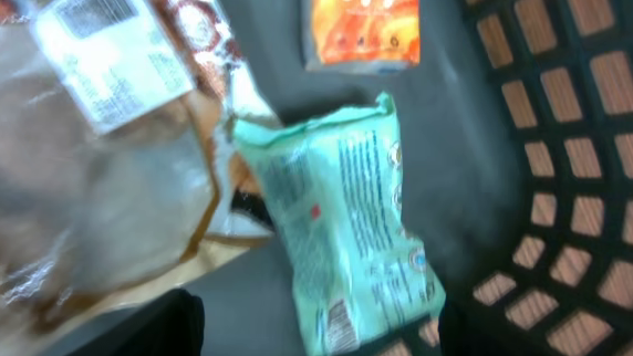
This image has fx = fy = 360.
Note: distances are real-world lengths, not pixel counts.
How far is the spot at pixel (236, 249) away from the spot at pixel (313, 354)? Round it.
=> 7cm
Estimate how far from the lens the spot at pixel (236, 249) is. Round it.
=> 18cm
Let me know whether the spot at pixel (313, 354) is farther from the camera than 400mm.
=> no
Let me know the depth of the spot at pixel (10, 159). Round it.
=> 14cm
